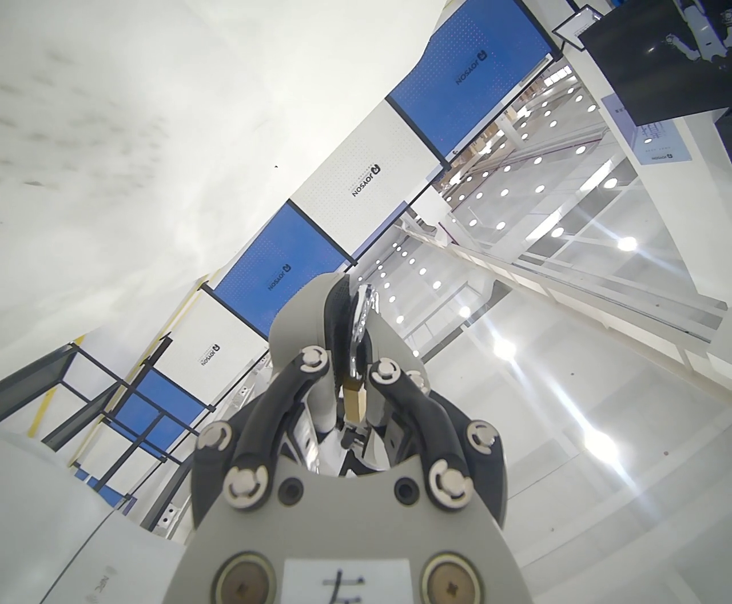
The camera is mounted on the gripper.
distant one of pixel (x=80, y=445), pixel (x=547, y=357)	pixel (x=547, y=357)
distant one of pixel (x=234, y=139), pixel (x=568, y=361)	pixel (x=568, y=361)
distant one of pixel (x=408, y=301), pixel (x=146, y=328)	pixel (x=408, y=301)
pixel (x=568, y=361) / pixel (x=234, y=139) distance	8.4 m
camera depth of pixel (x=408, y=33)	0.3 m
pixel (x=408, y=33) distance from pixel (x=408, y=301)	11.2 m
